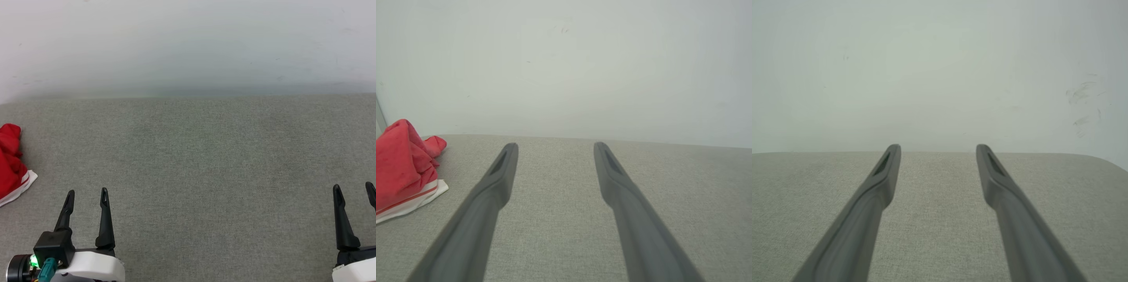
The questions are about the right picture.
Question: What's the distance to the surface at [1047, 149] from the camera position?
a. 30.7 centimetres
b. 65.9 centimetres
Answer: b. 65.9 centimetres

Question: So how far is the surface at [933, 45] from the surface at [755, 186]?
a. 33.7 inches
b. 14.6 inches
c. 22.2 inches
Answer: c. 22.2 inches

